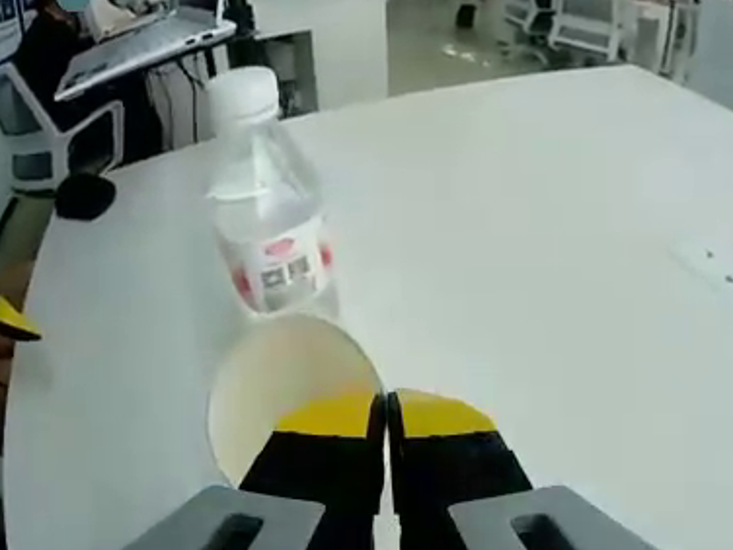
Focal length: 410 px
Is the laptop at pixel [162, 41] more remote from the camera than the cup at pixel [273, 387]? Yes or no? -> yes
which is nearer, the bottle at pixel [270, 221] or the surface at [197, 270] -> It's the bottle at pixel [270, 221].
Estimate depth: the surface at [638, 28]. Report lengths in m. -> Somewhere near 2.463 m.
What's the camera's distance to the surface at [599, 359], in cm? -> 24.6 cm.
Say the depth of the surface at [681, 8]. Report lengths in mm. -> Roughly 2090 mm.
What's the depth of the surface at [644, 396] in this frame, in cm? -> 21.9 cm, roughly.
